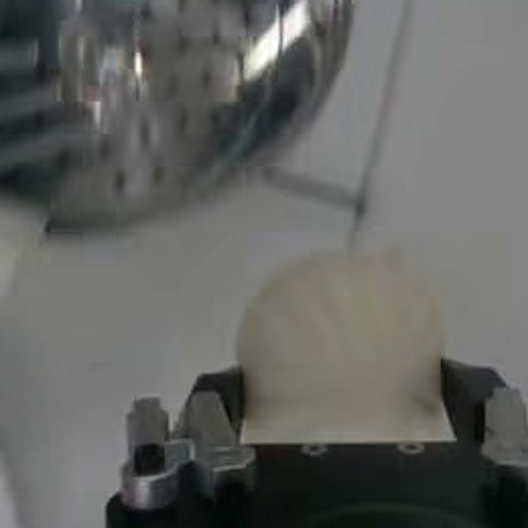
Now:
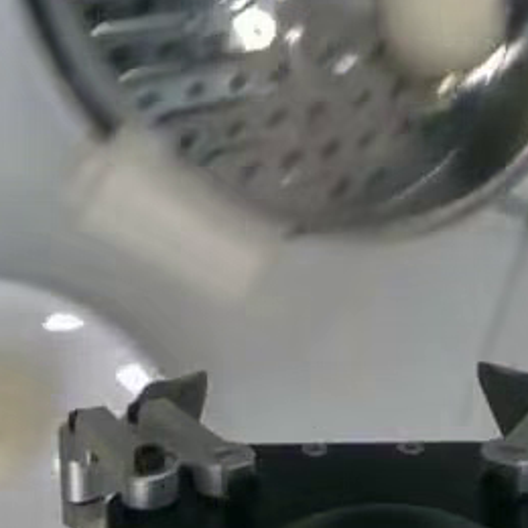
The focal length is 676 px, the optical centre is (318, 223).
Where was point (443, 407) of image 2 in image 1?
hidden
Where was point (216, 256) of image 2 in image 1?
out of view
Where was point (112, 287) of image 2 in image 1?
out of view
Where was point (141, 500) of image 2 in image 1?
on the gripper
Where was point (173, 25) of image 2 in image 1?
out of view
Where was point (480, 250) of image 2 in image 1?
[311, 247]
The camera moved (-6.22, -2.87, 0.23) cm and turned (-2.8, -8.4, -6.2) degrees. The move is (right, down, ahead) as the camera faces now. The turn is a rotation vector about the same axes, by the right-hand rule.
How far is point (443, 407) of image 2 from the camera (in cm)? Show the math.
In image 1: hidden, so can't triangulate
Depth by eye ≈ 59.2 cm
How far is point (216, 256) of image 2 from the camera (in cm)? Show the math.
In image 1: out of view, so can't triangulate
Depth by eye ≈ 29.8 cm
